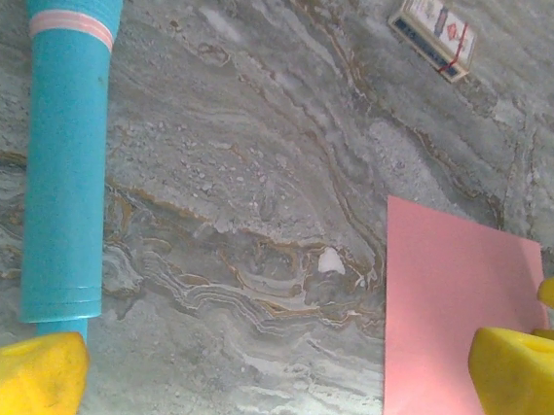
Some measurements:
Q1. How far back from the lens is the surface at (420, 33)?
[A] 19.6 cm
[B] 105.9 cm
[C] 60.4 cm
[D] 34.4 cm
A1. [D]

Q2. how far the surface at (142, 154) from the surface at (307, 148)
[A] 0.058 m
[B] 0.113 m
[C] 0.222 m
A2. [B]

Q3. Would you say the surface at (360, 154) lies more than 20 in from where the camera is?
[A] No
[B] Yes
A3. [A]

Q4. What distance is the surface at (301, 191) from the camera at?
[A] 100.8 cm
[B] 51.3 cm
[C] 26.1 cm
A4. [C]

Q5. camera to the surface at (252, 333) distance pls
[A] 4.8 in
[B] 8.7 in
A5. [B]

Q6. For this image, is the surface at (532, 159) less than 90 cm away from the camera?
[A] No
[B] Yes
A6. [B]

